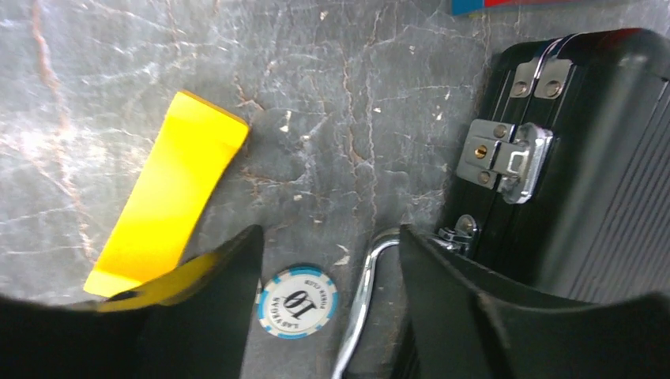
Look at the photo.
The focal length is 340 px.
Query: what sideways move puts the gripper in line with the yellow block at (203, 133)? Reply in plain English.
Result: Close to 4.2 cm left.
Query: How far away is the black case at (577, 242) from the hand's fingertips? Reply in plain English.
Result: It's 9.4 cm.
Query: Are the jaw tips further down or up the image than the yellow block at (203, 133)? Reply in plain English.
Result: In the image, the jaw tips appear further down.
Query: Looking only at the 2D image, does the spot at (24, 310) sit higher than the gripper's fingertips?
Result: No.
